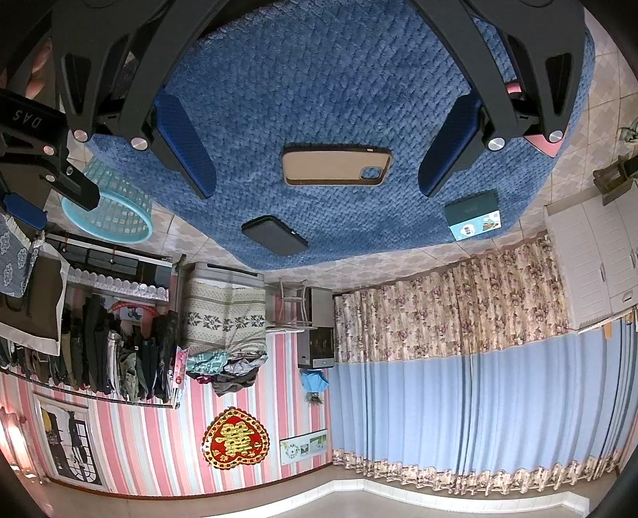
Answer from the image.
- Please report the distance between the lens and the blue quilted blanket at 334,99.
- 22.5 centimetres
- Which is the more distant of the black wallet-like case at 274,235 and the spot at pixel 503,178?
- The black wallet-like case at 274,235
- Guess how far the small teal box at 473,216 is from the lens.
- 38.4 centimetres
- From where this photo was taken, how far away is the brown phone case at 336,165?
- 33.3 centimetres
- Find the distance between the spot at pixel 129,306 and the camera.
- 184.0 centimetres
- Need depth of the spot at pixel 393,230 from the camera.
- 52.1 centimetres
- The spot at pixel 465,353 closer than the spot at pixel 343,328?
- Yes
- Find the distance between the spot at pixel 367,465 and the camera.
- 239.0 centimetres
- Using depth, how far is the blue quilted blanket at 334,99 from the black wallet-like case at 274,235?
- 32.5 centimetres
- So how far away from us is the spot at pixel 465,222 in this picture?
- 39.8 centimetres
